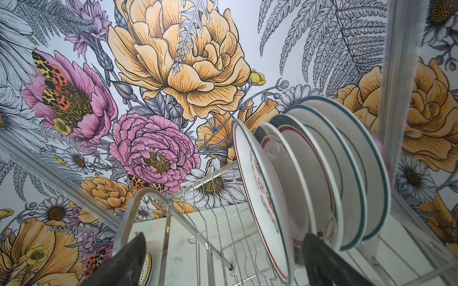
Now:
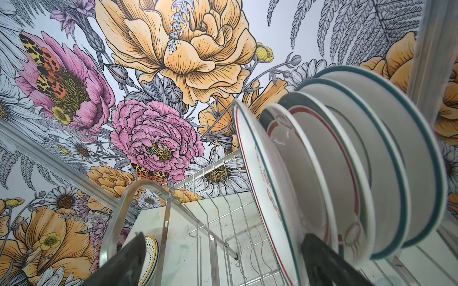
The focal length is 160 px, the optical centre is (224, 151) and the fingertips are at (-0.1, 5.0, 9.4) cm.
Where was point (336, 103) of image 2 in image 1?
[315, 124]
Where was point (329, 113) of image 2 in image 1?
[308, 132]
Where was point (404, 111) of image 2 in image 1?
[361, 131]
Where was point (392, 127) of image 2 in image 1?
[354, 143]
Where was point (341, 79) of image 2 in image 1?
[317, 106]
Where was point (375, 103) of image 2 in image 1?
[342, 125]
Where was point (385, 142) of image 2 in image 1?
[348, 156]
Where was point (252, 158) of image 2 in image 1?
[248, 169]
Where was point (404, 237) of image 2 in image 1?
[363, 231]
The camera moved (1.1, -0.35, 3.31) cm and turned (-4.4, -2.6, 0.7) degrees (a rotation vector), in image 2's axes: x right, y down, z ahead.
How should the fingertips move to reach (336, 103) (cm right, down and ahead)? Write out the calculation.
In image 1: (315, 124)
Lens distortion: small, but non-square pixels can throw off triangulation
Depth ≈ 13.3 cm
Right of the camera ≈ 9.4 cm
Down from the camera ≈ -3.7 cm
From the fingertips = (right, down, depth) - fingertips = (9.4, -3.7, 13.3) - (-0.1, 5.0, 9.4) = (9.5, -8.7, 3.9) cm
Is that point where the fingertips would close? no
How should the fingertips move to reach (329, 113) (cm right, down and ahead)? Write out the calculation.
In image 1: (308, 132)
Lens distortion: small
Corrected for the turn = (308, 132) rotated by (4.4, 2.6, -0.7) degrees = (318, 118)
Shift in x = 318 - 329 = -11 px
Pixels from centre = 318 - 224 = 94 px
Depth = (focal length × move right - pixels from centre × move ahead) / shift = (160 × 1.1 - 94 × 3.31) / (-11) = (176 - 311.14) / (-11) = -135.14 / (-11) = 12.3 cm
Right of the camera ≈ 8.1 cm
Down from the camera ≈ -2.7 cm
From the fingertips = (right, down, depth) - fingertips = (8.1, -2.7, 12.3) - (-0.1, 5.0, 9.4) = (8.2, -7.7, 2.9) cm
Is that point where the fingertips would close? no
